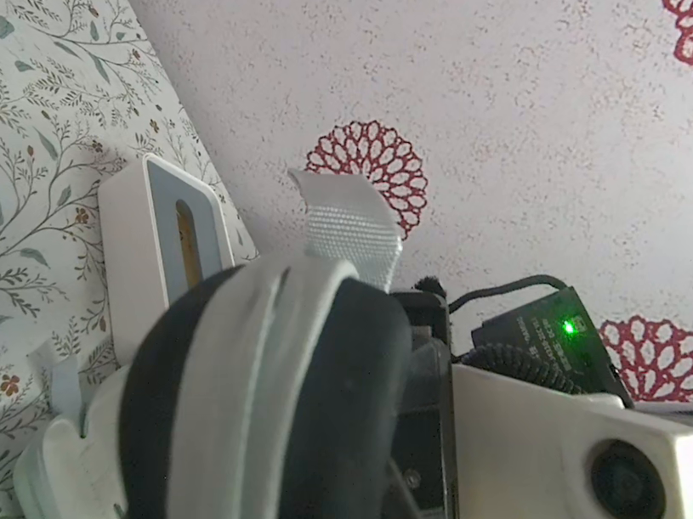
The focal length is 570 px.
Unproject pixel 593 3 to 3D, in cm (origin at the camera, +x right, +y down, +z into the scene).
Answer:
(28.5, -28.2, 66.3)

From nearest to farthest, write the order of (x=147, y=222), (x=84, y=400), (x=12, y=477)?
(x=12, y=477) < (x=84, y=400) < (x=147, y=222)

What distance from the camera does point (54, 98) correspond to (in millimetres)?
497

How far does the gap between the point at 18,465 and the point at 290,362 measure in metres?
0.32

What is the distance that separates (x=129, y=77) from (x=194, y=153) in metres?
0.12

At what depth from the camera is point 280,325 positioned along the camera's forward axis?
77 millimetres

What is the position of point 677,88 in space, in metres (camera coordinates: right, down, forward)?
(0.374, -0.188, 0.678)

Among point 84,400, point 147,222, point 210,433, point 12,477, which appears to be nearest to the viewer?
point 210,433

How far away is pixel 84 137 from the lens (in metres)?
0.52

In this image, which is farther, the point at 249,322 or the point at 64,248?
the point at 64,248

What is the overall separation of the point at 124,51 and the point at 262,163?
231mm

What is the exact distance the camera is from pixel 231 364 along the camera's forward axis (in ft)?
0.24

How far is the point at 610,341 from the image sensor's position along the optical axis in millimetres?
778

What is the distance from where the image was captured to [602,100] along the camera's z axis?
69.3cm

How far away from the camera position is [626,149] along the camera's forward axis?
27.78 inches

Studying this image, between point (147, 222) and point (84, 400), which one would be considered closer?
point (84, 400)

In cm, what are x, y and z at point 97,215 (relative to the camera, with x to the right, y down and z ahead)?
(-22.7, -3.8, 49.5)

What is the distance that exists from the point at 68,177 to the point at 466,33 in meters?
0.49

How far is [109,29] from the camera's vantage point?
25.30 inches

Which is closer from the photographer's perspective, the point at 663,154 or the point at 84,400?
the point at 84,400

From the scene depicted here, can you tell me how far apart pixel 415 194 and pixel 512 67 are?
7.48 inches

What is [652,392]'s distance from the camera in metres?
0.79

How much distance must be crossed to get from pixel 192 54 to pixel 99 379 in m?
0.49
